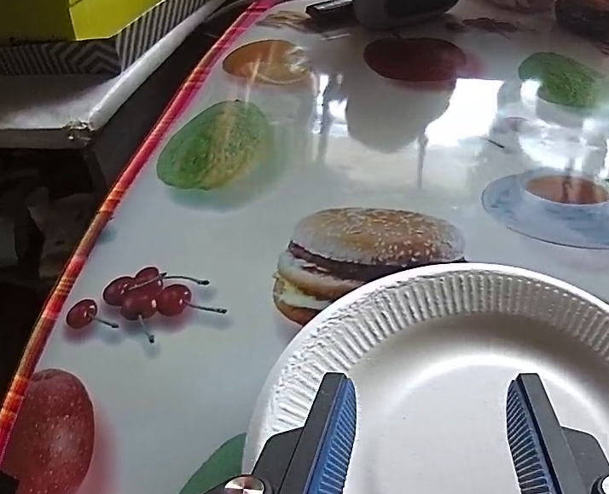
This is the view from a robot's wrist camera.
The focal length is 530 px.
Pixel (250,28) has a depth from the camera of 45 centimeters.
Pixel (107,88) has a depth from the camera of 42 centimeters.
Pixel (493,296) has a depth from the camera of 21 centimeters.
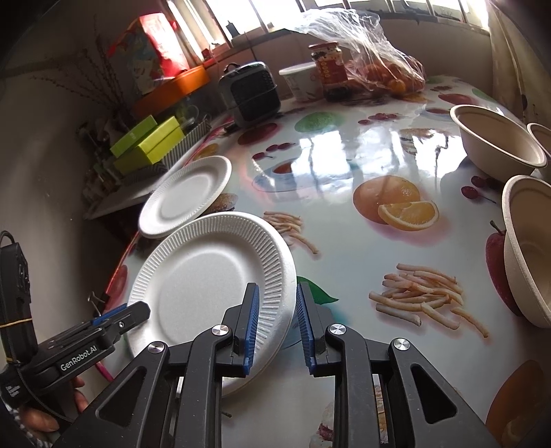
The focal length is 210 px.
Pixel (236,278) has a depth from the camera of 17 centimeters.
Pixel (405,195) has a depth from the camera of 16 centimeters.
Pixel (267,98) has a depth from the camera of 38 centimeters.
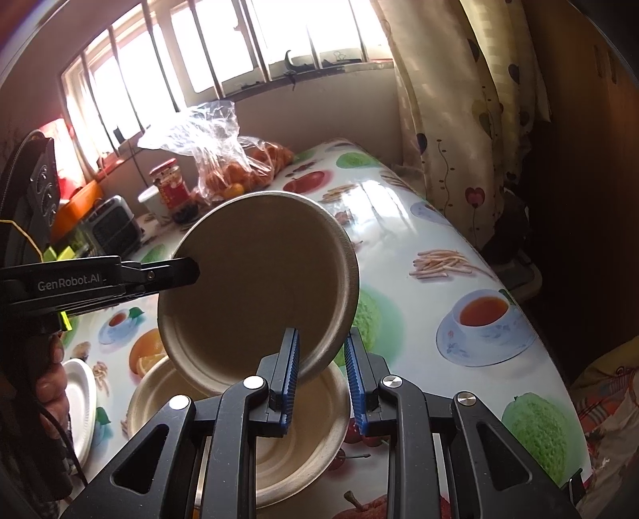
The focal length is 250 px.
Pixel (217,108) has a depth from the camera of 42 centimeters.
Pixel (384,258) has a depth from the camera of 24 centimeters.
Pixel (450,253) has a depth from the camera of 22 centimeters.
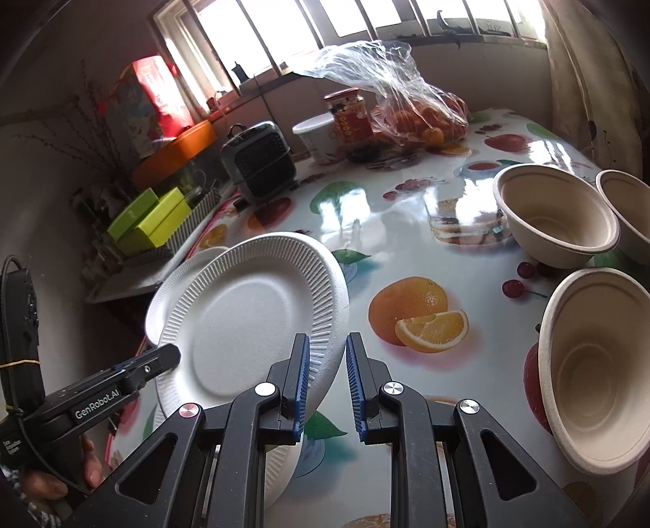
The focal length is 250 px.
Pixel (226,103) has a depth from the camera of 60 centimeters.
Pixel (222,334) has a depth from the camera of 18 centimeters.
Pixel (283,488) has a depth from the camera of 12 centimeters.
